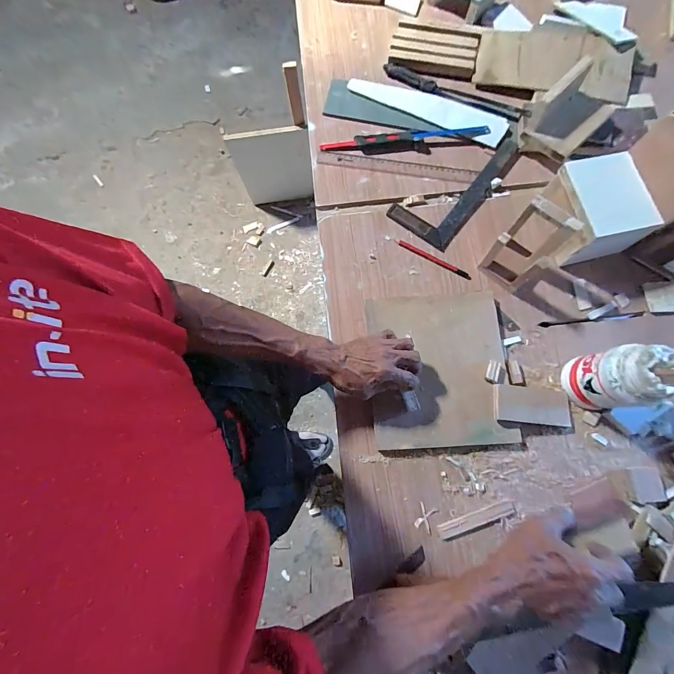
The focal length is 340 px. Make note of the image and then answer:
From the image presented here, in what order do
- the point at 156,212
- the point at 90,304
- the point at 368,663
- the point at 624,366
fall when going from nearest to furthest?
the point at 90,304 → the point at 368,663 → the point at 624,366 → the point at 156,212

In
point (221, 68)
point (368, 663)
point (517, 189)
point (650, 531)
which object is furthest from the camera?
point (221, 68)

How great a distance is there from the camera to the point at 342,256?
586 mm

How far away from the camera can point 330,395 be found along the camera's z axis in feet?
4.210

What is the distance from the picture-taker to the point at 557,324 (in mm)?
551

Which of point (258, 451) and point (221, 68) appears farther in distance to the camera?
point (221, 68)

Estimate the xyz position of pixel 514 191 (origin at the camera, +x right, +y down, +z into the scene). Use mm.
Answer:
(319, -260, 606)

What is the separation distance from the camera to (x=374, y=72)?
0.674m

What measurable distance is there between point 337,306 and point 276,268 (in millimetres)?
913

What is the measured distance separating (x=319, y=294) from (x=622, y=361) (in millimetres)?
1059

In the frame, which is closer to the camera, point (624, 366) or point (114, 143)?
point (624, 366)

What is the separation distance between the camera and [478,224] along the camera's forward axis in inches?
23.08

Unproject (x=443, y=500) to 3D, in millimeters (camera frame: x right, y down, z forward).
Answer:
(153, 236, 488)

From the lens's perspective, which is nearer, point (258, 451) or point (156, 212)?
point (258, 451)

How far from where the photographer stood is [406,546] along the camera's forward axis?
475 millimetres

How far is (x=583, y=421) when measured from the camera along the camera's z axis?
509 millimetres

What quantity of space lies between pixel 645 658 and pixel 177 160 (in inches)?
80.75

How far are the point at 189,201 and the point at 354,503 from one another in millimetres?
1538

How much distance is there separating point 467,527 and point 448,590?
16.4cm

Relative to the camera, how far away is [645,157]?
48.4cm

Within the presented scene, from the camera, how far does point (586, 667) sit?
1.438 ft

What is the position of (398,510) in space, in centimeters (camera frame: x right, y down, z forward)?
(8.9, 24.9, 48.7)

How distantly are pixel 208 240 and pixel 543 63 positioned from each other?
4.155ft
